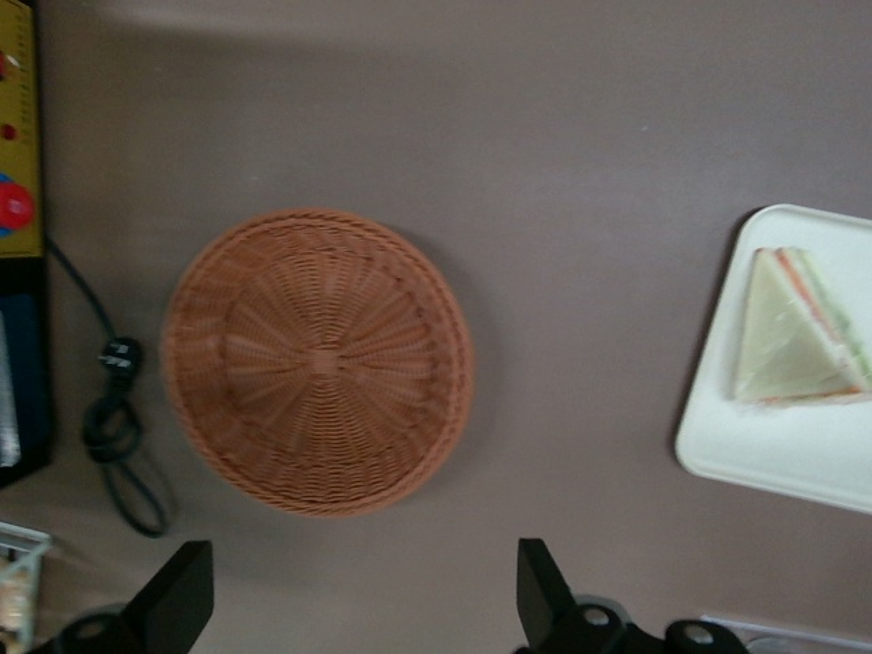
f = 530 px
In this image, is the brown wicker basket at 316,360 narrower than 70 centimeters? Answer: yes
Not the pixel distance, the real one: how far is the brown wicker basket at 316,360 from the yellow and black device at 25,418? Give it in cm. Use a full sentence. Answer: A straight line from the brown wicker basket at 316,360 to the yellow and black device at 25,418 would be 30.6 centimeters long.
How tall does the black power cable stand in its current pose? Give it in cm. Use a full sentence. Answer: The black power cable rises 2.9 centimeters from the table.
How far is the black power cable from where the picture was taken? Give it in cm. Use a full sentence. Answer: The range from the camera to the black power cable is 57.5 centimeters.
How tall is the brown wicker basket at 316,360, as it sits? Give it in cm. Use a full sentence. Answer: The brown wicker basket at 316,360 rises 5.8 centimeters from the table.
